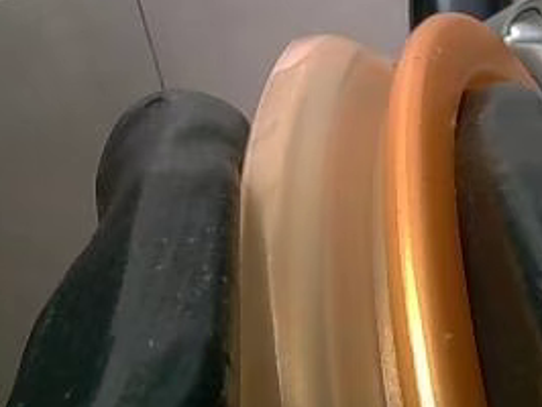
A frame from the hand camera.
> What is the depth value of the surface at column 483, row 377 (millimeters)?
Estimated at 74 millimeters.
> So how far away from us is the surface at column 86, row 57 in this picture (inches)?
Close to 25.8 inches.
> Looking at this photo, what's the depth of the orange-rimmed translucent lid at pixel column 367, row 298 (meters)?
The camera is 0.080 meters from the orange-rimmed translucent lid at pixel column 367, row 298.
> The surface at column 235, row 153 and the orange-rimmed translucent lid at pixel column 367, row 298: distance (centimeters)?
Straight line: 2.1 centimeters.
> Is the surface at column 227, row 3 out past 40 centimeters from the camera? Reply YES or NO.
YES
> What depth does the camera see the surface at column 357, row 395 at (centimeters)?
Roughly 7.5 centimeters from the viewpoint.
